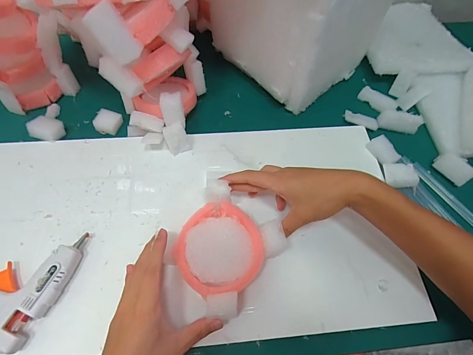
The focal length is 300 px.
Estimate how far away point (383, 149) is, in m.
0.463
